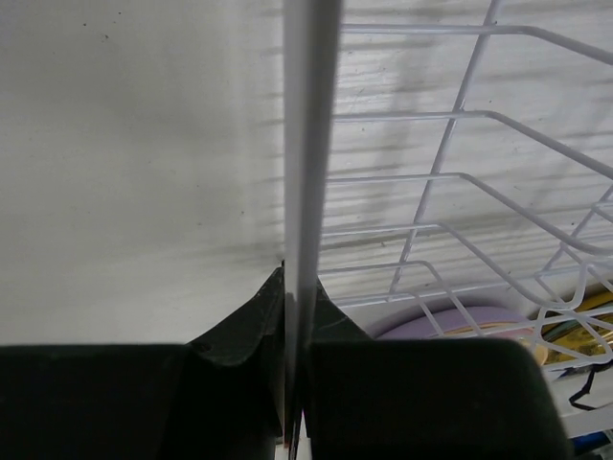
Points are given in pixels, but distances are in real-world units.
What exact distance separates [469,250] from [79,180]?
236mm

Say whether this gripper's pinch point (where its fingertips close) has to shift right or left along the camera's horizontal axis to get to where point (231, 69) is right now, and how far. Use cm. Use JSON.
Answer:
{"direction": "left", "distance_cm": 2.3}

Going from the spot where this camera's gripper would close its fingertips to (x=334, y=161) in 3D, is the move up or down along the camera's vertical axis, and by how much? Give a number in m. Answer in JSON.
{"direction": "up", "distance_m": 0.051}

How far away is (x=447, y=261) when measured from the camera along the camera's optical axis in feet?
0.87

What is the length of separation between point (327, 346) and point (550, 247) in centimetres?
31.0

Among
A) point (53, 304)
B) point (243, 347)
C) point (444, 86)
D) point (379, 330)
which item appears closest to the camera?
point (243, 347)

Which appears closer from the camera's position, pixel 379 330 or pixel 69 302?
pixel 69 302

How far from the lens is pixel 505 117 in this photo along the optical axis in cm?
18.0

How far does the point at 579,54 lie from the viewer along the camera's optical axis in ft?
0.53

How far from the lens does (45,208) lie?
0.17 m

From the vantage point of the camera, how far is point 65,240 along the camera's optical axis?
181mm

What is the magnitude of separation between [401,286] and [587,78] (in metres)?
0.16

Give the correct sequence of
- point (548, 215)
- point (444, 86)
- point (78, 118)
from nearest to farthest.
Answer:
point (78, 118)
point (444, 86)
point (548, 215)

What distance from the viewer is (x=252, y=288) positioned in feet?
0.80

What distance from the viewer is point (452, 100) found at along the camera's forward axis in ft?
0.55

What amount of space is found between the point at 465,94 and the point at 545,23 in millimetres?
37

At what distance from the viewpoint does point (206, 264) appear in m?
0.22

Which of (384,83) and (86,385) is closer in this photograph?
(86,385)

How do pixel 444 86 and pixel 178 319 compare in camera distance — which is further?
pixel 178 319

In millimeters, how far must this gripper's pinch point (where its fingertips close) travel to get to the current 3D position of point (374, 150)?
74

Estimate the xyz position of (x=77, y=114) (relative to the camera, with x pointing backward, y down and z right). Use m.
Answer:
(-0.137, -0.045, -0.086)

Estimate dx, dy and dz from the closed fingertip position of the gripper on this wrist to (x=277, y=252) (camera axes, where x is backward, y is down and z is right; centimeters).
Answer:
(-7.2, -0.6, -1.3)

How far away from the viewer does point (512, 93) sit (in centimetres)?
17.0

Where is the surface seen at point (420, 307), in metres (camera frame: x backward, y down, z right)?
(-0.299, 0.057, 0.089)

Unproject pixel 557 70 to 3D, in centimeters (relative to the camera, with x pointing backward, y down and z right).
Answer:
(-16.5, -7.4, 11.1)

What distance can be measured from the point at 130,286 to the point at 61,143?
98 mm

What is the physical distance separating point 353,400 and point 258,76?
134mm
